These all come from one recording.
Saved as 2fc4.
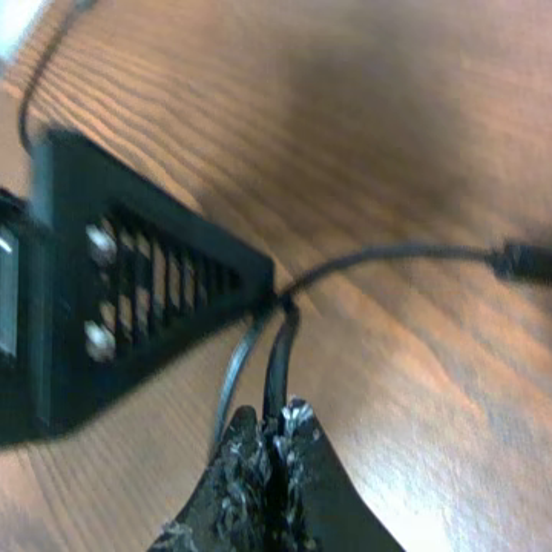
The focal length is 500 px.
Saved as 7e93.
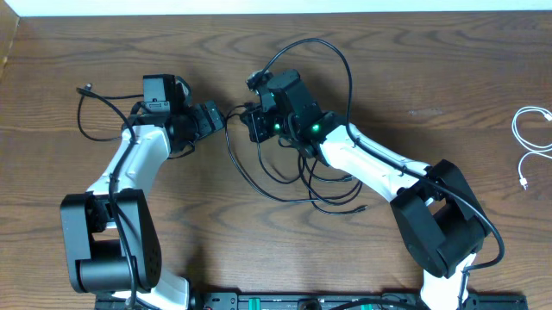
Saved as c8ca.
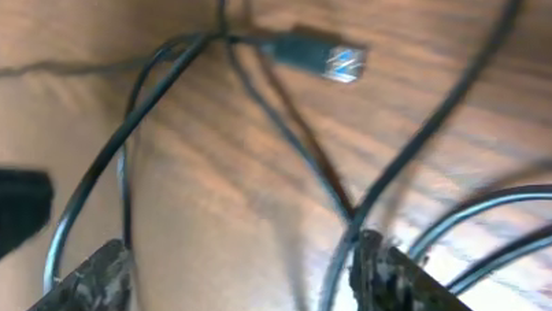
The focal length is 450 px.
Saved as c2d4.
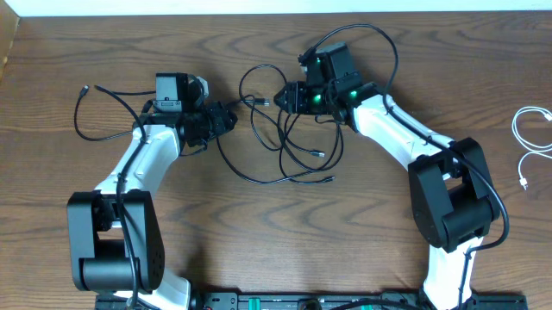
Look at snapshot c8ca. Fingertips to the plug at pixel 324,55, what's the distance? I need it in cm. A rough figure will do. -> About 12 cm
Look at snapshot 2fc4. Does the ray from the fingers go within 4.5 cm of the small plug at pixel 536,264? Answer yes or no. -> No
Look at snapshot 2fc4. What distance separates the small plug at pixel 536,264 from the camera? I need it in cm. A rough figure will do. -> About 19 cm
